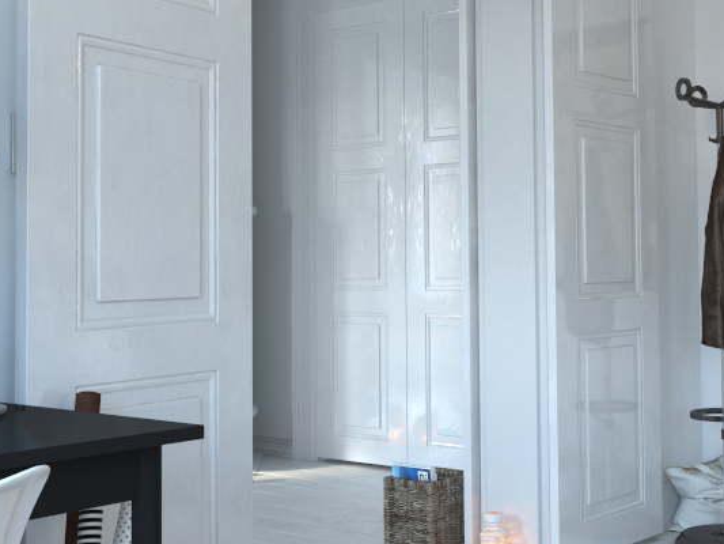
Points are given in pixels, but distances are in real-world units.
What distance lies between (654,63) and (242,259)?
2097mm

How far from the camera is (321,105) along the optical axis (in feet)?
20.7

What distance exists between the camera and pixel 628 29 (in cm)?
421

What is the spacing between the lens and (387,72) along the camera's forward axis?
5972mm

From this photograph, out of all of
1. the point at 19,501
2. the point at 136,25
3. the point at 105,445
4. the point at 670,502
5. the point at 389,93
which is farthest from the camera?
the point at 389,93

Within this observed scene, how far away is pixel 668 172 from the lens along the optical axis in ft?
15.0

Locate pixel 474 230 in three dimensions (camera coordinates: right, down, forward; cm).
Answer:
(39, -14, 414)

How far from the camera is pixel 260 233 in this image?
6712 millimetres

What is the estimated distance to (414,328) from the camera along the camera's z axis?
19.2 feet

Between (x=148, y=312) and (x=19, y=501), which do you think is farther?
(x=148, y=312)

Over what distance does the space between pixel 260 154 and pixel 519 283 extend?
9.88 ft

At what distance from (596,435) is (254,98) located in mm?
3388

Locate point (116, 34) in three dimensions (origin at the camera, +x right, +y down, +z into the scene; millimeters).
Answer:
(-518, -503, 2598)

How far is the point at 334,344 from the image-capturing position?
6250mm

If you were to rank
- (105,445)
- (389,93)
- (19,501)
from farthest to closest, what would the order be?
(389,93), (105,445), (19,501)

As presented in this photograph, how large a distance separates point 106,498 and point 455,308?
153 inches

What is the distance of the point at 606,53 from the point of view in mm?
4107

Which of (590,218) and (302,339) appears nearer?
(590,218)

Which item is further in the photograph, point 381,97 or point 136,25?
point 381,97

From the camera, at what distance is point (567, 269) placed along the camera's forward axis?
12.9 ft

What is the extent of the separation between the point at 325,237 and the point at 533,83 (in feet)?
8.21

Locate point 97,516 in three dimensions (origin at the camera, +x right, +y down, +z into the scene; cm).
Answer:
(-49, 45, 234)

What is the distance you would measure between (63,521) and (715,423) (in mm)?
2985
